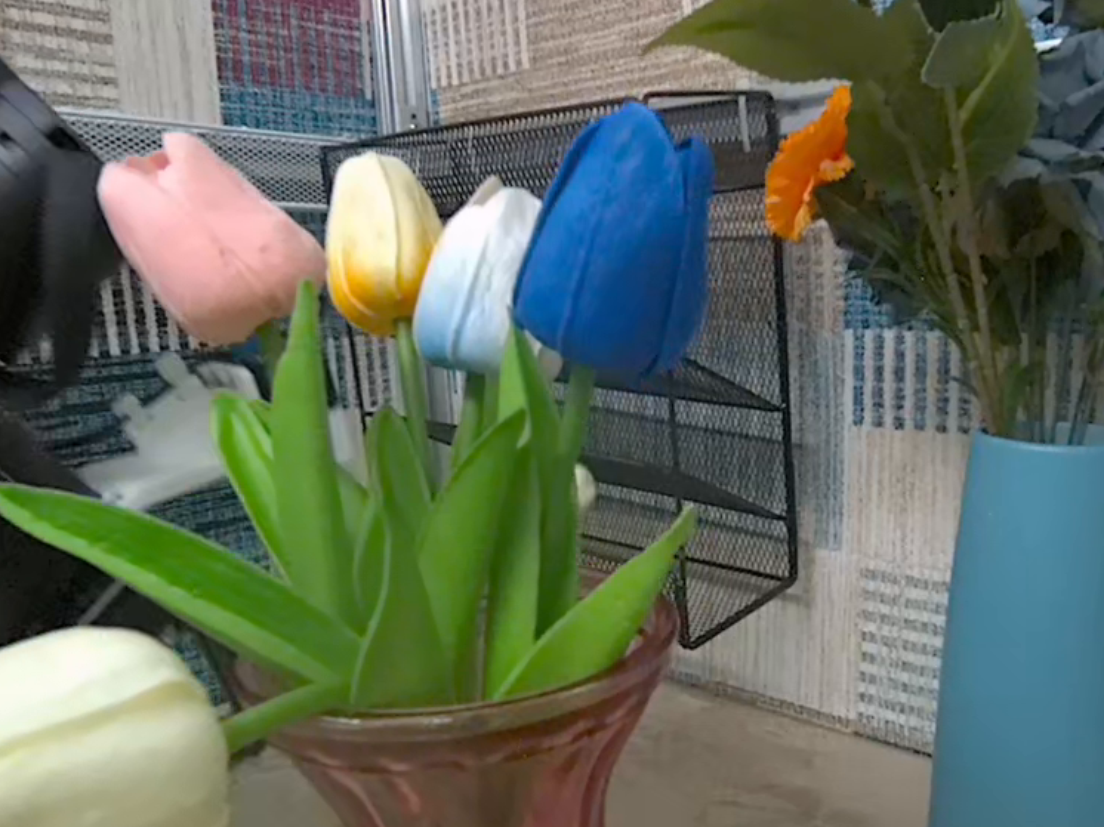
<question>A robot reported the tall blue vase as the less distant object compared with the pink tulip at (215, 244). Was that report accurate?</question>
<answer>No.</answer>
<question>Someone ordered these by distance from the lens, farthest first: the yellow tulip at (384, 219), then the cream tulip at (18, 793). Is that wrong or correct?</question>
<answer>Correct.</answer>
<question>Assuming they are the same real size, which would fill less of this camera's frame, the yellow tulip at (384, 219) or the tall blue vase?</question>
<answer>The tall blue vase.</answer>
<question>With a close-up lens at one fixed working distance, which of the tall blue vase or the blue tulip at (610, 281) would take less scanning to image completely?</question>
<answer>The blue tulip.</answer>
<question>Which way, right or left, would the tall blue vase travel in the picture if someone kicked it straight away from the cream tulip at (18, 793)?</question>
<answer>Right.</answer>
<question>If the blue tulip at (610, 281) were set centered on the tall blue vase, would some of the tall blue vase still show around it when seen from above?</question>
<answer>Yes.</answer>
